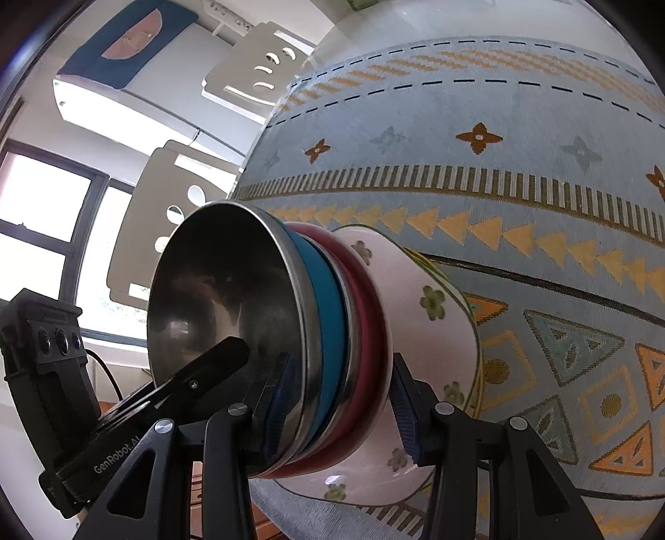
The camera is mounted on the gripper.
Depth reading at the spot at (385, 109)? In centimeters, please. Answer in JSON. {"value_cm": 23.6}
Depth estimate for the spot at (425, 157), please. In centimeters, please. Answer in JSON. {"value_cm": 19.5}
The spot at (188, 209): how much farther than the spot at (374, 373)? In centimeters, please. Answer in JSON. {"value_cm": 35.5}
